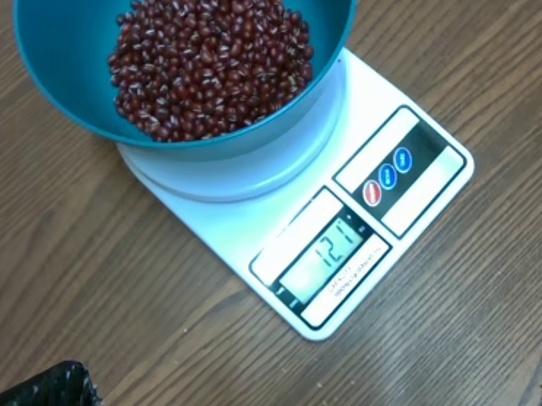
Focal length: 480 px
**Question:** For this image, is the point at (x=195, y=237) less than 20 cm away from the camera? Write 1 for yes and 0 for no.
**Answer:** 0

**Question:** the point at (x=485, y=59) vs the point at (x=278, y=98), which is further away
**Answer:** the point at (x=485, y=59)

**Question:** Estimate depth: the point at (x=514, y=227).
**Answer:** 28.2 cm

**Question:** How far does the point at (x=278, y=98) sit from the point at (x=195, y=237)?
**Answer:** 10.3 cm

**Question:** How far does the camera sit from the point at (x=336, y=173)?
**Answer:** 28.5 cm

**Question:** Give me the depth of the point at (x=288, y=155).
**Answer:** 27.3 cm

**Question:** Along the viewing direction, how far away is the point at (x=104, y=279)?
**Answer:** 30.9 cm

